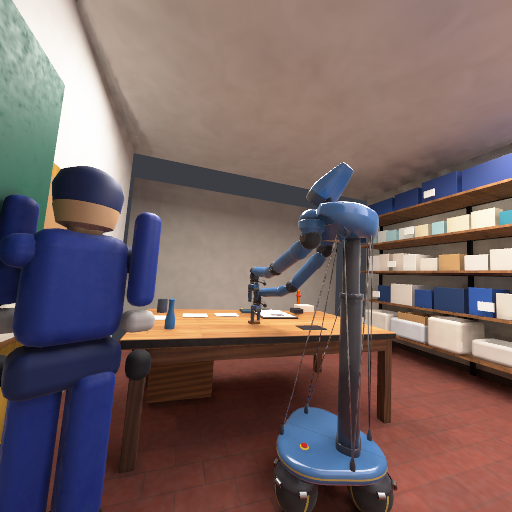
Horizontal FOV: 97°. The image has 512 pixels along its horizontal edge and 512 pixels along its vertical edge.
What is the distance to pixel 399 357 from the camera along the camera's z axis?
3578mm

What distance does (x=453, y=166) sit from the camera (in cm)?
353.2

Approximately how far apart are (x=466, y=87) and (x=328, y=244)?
2.253 m

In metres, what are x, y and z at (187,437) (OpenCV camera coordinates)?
(-0.478, 1.265, 1.558)

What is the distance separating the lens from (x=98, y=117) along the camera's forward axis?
7.277 ft

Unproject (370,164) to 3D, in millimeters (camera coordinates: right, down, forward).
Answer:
(1870, -1494, 3649)

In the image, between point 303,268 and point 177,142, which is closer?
point 303,268

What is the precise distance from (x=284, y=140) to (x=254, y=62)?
3.955ft

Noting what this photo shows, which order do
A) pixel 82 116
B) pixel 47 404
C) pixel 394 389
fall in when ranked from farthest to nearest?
1. pixel 394 389
2. pixel 82 116
3. pixel 47 404

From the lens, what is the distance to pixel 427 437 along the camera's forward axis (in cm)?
171.5

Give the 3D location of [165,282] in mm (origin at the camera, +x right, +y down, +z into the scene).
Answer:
(-1989, 582, 4909)

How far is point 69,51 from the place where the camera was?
1629 mm

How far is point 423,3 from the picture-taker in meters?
1.533

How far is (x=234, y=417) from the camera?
180.9cm

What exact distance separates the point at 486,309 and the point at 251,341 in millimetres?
2810

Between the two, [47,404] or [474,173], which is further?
[474,173]

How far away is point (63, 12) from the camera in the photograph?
1519mm

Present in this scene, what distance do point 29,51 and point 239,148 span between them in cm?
264.3

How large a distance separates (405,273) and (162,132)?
4343 mm

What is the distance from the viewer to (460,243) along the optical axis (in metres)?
3.351

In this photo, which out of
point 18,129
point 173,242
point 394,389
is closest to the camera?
point 18,129

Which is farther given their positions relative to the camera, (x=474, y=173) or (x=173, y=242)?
(x=173, y=242)

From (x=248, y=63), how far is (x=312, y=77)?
2.039ft
